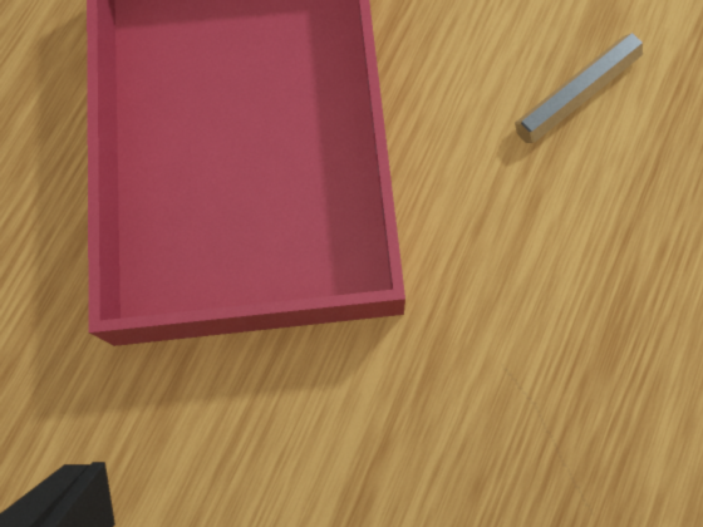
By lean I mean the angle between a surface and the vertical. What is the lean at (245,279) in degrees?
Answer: 90
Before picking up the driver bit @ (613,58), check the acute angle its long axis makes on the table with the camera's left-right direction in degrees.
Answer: 40
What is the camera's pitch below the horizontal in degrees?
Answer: 72
